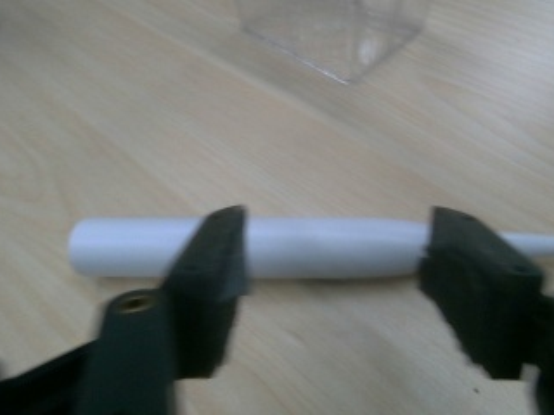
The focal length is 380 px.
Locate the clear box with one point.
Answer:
[334,33]

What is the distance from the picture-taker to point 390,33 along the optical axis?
0.697 feet

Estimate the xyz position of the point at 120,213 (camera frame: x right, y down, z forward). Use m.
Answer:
(-0.076, 0.003, 0.190)

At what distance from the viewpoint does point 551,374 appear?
62 mm

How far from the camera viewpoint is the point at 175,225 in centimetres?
15.7

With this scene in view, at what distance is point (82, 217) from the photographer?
0.629ft

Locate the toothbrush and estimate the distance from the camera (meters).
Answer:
(326, 249), 0.145 meters

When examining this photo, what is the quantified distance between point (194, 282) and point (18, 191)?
0.608 feet

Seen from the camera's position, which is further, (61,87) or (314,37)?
(61,87)

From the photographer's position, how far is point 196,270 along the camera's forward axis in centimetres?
7.0

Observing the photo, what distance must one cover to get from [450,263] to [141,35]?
266mm

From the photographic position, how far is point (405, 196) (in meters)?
0.173

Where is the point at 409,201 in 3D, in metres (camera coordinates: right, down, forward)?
(0.062, -0.003, 0.171)

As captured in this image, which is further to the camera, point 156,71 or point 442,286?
point 156,71

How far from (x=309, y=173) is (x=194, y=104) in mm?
86

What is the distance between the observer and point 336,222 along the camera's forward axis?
149mm

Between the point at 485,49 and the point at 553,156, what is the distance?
84mm

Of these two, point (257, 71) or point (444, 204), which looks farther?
point (257, 71)

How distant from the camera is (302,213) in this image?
17.5 centimetres
